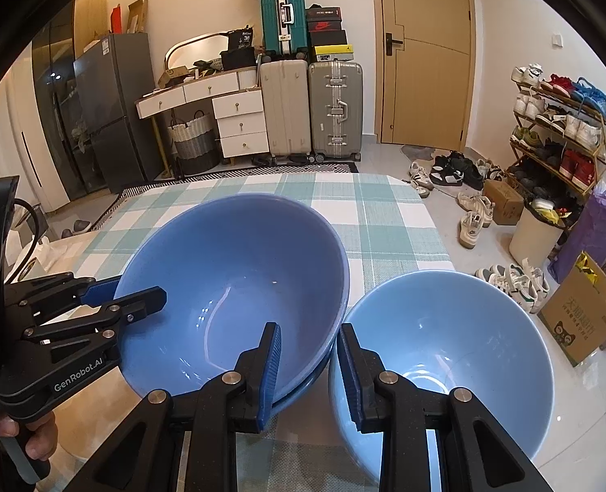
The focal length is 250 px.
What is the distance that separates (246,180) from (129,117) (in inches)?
77.64

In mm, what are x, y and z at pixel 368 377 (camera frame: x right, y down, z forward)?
(23, 46, 77)

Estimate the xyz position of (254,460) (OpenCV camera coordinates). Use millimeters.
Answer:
(-44, 187, 154)

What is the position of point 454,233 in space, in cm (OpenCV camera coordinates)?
(82.2, -8.7, 117.4)

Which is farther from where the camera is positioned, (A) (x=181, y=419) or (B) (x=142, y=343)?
(B) (x=142, y=343)

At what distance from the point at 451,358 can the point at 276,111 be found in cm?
189.1

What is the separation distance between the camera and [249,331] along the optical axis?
20.3 centimetres

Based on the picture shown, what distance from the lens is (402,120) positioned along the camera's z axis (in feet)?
7.087

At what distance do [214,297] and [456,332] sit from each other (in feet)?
0.776

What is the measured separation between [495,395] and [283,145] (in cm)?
198.3

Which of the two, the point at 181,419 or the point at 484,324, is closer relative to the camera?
the point at 181,419

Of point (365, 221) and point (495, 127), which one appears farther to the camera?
point (495, 127)

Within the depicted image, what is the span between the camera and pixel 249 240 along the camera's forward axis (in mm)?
227

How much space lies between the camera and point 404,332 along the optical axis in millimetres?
197

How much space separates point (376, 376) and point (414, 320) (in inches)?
5.63

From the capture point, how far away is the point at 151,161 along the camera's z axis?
197.9 centimetres

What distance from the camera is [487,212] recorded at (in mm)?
1154

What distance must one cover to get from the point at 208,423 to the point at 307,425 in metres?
0.171

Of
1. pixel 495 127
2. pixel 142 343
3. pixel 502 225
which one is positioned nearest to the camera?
pixel 142 343

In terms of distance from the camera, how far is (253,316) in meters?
0.213

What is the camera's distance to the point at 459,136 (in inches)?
85.72

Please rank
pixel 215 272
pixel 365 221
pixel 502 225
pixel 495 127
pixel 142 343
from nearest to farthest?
pixel 142 343 < pixel 215 272 < pixel 365 221 < pixel 502 225 < pixel 495 127

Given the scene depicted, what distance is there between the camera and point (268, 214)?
21.2 cm
